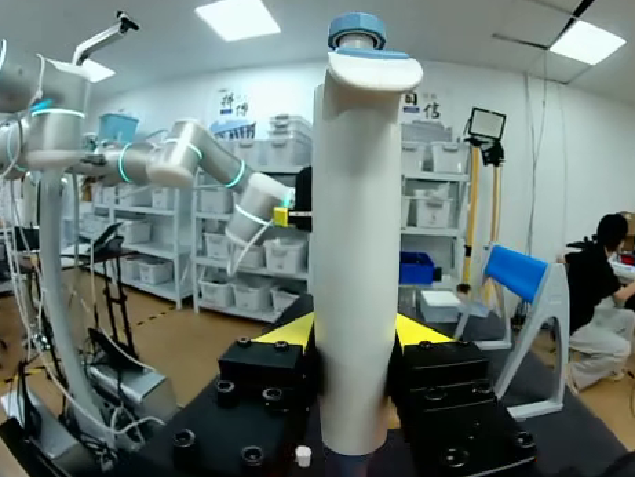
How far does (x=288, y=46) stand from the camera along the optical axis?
2.396 m

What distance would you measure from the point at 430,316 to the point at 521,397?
1.419ft

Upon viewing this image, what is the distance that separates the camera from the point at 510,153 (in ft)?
7.458

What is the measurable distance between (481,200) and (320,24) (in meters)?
2.167

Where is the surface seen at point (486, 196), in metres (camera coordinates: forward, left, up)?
(2.350, -1.563, 0.370)

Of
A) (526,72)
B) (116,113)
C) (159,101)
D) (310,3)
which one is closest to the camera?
(310,3)

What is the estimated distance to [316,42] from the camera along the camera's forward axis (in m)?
2.302

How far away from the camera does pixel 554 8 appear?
1.031 metres

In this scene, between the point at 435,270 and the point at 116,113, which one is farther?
the point at 116,113

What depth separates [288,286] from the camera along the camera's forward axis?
268.1 cm

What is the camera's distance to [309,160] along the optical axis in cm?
252.9

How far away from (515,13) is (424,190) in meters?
1.634

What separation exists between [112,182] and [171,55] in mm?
2681

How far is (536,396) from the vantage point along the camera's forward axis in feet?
1.201

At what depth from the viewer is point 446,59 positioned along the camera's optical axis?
228.4cm

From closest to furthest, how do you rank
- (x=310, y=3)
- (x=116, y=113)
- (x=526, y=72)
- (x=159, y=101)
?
(x=310, y=3) → (x=526, y=72) → (x=116, y=113) → (x=159, y=101)

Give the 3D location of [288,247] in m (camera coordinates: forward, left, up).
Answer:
(2.221, 0.222, -0.069)

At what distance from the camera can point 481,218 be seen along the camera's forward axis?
237.9 cm

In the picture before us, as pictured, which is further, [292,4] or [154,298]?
[154,298]

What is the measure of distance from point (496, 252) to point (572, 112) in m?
3.071

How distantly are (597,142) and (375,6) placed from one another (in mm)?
2798

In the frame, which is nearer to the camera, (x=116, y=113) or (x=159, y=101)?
(x=116, y=113)

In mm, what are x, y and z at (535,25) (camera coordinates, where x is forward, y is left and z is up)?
(1323, -1664, 1658)
